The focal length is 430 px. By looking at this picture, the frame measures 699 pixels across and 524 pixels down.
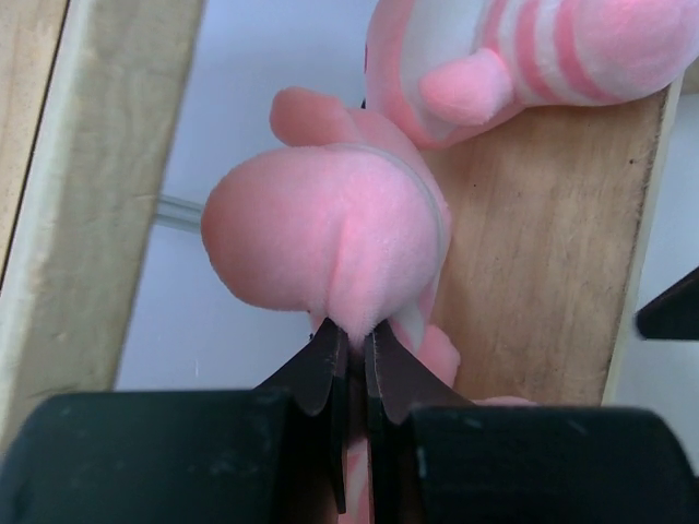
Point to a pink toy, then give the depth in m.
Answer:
(328, 236), 0.108 m

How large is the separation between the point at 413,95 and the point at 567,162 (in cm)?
9.0

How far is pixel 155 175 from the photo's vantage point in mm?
67

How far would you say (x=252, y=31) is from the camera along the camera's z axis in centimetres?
47.1

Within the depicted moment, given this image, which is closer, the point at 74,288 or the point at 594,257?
the point at 74,288

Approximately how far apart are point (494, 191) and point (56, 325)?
0.236 m

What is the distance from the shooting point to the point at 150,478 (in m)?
0.030

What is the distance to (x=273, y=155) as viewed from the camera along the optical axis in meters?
0.116

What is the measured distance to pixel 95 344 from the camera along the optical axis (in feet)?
0.211

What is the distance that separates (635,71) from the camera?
0.493 feet

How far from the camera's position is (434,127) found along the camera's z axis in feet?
0.665

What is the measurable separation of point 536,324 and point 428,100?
0.124 meters

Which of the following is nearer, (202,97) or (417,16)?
(417,16)

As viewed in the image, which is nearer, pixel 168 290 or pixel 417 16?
pixel 417 16

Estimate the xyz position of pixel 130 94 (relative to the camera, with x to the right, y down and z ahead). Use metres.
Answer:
(-0.033, -0.025, 0.063)

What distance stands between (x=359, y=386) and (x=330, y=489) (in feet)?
0.138

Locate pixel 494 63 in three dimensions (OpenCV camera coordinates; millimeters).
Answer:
(60, -86, 182)

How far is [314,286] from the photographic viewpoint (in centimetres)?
11.2
